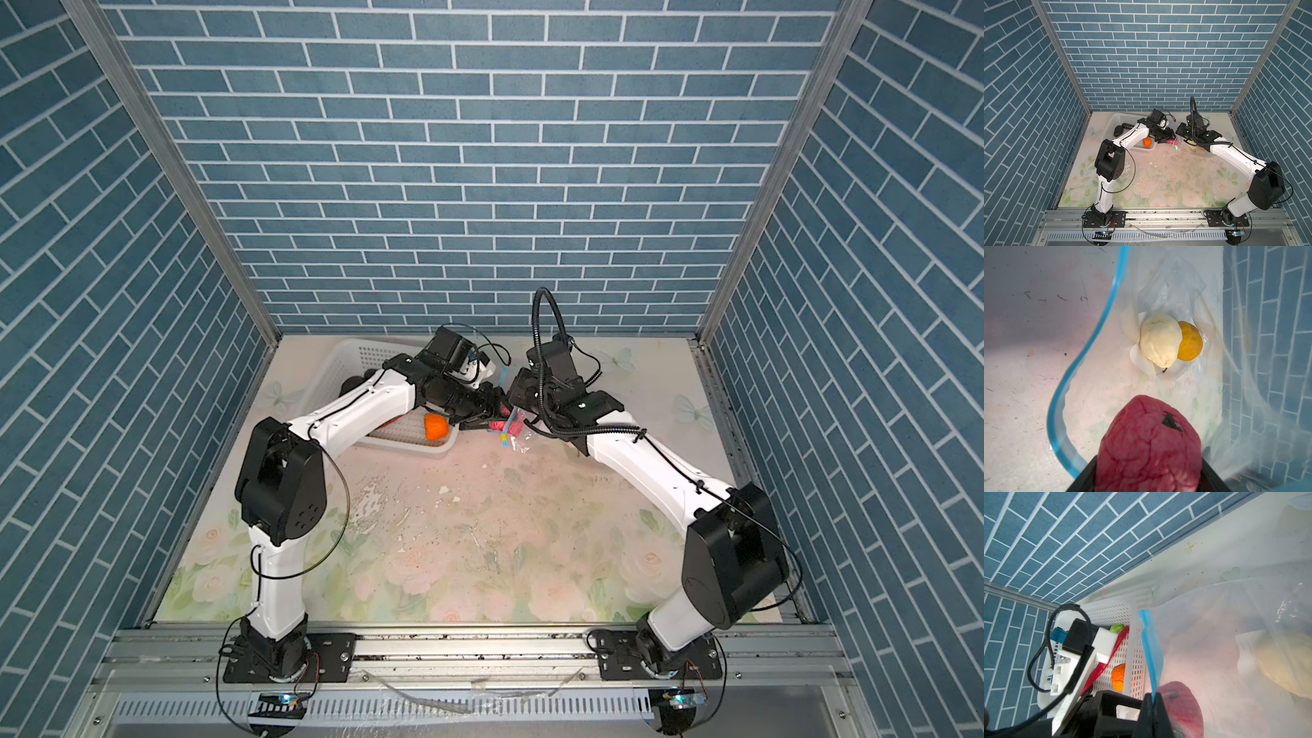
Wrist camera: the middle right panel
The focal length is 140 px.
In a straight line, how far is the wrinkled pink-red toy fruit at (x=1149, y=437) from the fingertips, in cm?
Roughly 3.5 centimeters
